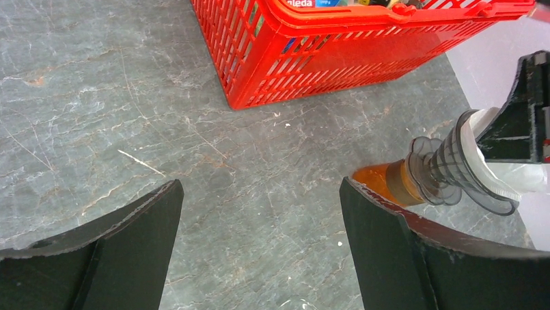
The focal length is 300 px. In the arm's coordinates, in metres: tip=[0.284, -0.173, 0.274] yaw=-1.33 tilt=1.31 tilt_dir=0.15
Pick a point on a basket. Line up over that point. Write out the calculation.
Basket: pixel (291, 53)
Where the gripper would land: (192, 242)
Offset right in the picture ≈ 0.063 m
Offset up in the picture ≈ 0.177 m
Picture right, in the arm's axes = (cos(yaw), sin(yaw)) = (cos(-1.33), sin(-1.33)) = (0.238, -0.971)
Picture up, in the arm's axes = (-sin(yaw), cos(yaw)) = (0.971, 0.238)
Move = offset right · picture right + offset up · picture up = 0.063 · (0.238, -0.971) + 0.177 · (0.971, 0.238) = (0.187, -0.019) m
Target = tip + move = (0.284, -0.173) + (0.187, -0.019) = (0.471, -0.192) m
Distance to move = √(0.187² + (-0.019)²) = 0.188 m
Lined up to begin with (within 0.02 m)? 0.188 ≥ 0.02, so no
